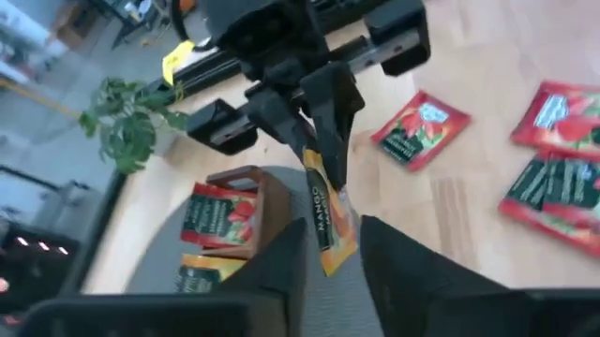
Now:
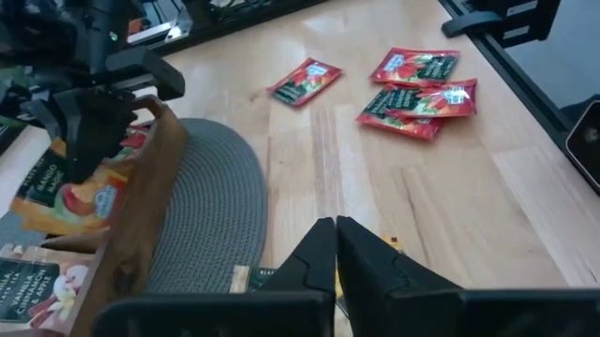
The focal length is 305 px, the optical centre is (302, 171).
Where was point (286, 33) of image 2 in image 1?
hidden
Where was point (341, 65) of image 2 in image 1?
[467, 108]
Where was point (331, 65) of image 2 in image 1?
[452, 106]
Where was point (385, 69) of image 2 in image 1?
[537, 123]
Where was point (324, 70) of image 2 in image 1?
[445, 115]
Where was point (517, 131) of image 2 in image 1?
out of view
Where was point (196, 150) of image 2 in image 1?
[300, 214]
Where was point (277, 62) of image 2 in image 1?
[379, 92]
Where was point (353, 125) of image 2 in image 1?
[492, 210]
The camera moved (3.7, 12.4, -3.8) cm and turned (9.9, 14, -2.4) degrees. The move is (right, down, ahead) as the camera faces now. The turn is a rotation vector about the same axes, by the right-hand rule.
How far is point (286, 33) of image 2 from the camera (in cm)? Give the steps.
Match in image 1: hidden, so can't triangulate
Estimated depth ~ 47.0 cm
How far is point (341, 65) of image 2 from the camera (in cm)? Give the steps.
Match in image 1: (467, 108)
Lens distortion: small
With the camera's turn undone = (467, 108) rotated by (-9.9, -14, 2.4) degrees = (379, 170)
Disparity in y = 170 - 65 = 105 px
Pixels from centre = 170 - 171 = -1 px
Depth = (focal length * move down - pixels from centre * move ahead) / disparity = (305 * 12.4 - (-1) * (-3.8)) / 105 = (3782 - 3.8) / 105 = 3778.2 / 105 = 36.0 cm
